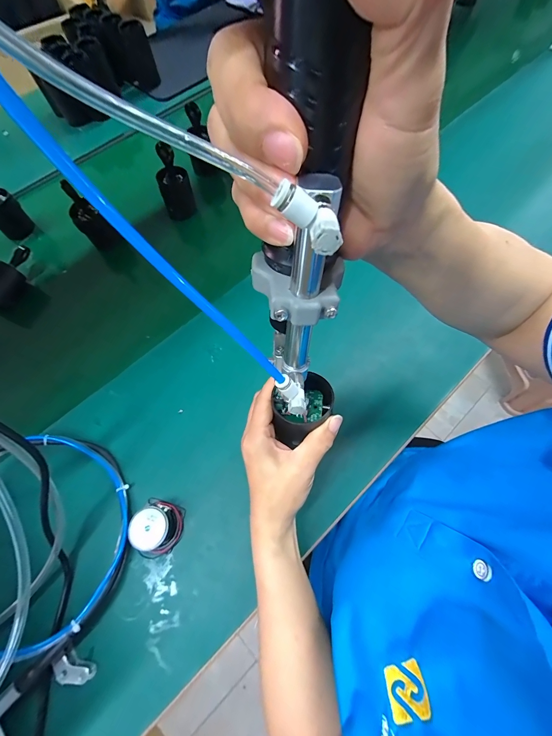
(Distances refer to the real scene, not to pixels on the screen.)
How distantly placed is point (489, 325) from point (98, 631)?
1.632 ft

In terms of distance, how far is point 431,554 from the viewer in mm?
206

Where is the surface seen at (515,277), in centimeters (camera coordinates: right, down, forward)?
(17.1, -6.5, 22.0)

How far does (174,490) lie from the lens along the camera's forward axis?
15.33 inches

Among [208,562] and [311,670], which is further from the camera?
[208,562]

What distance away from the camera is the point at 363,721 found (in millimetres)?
185

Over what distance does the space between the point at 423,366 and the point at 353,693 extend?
36.3 centimetres

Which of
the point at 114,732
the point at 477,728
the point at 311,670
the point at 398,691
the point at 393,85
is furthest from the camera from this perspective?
the point at 114,732

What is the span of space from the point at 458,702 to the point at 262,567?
0.147 meters

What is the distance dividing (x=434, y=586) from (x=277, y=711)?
16.7 cm

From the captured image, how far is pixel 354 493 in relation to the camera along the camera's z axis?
386 mm

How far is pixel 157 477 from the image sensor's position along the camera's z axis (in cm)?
39.7

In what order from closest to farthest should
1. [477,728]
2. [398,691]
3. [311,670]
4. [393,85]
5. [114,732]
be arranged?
[393,85] < [477,728] < [398,691] < [311,670] < [114,732]

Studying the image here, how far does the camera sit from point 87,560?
364mm

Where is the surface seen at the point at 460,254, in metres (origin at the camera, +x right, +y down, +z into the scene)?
(0.111, -0.068, 0.185)

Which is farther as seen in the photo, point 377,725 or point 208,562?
point 208,562

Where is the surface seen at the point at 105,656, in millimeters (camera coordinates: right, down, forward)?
(-180, 305, 325)

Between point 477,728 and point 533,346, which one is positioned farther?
point 533,346

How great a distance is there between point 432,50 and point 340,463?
37.4 cm

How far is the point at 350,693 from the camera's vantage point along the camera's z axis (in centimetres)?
20.1

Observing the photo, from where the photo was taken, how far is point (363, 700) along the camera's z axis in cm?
19.3

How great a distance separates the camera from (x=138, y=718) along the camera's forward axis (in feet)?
0.993

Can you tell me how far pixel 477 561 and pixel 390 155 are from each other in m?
0.222
